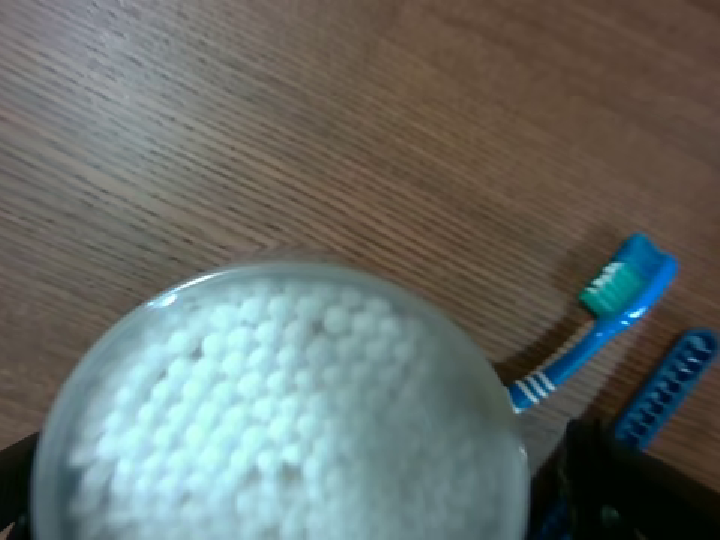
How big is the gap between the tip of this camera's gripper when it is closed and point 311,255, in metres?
0.07

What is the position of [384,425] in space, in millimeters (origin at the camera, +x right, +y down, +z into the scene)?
(4, 25, 80)

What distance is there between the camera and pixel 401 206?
161 mm

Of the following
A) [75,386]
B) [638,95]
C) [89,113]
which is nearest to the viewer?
[75,386]

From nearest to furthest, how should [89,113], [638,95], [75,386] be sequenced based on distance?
1. [75,386]
2. [89,113]
3. [638,95]

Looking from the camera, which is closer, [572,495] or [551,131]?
[572,495]

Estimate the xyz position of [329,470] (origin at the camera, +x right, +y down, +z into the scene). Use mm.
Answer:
(-5, 32, 78)

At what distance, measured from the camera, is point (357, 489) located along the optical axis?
7.9 cm

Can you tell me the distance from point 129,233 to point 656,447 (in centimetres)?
20.0

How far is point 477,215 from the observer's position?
165mm

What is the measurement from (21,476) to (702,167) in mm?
210

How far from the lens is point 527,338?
0.564ft

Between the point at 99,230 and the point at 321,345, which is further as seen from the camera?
the point at 99,230

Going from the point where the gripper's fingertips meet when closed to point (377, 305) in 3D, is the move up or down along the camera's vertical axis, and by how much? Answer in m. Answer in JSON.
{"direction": "up", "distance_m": 0.028}

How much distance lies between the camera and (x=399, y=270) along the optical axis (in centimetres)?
16.3

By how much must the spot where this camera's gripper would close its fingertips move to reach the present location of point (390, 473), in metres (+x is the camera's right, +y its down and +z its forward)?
(0.012, -0.001, -0.015)

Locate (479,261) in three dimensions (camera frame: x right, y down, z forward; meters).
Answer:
(0.040, -0.003, 0.167)

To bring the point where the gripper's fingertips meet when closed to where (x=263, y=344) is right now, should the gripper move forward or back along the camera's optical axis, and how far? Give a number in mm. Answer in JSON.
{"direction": "back", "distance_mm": 17}

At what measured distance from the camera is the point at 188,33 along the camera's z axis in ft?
0.48

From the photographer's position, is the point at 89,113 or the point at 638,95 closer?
the point at 89,113

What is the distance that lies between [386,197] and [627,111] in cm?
8.7

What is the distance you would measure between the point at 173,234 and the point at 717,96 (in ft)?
0.62

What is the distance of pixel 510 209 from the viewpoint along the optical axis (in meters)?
0.17

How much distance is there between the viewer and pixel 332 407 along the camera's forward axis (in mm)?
79

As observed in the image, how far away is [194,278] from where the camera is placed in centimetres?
15.5

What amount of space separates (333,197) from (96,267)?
79mm
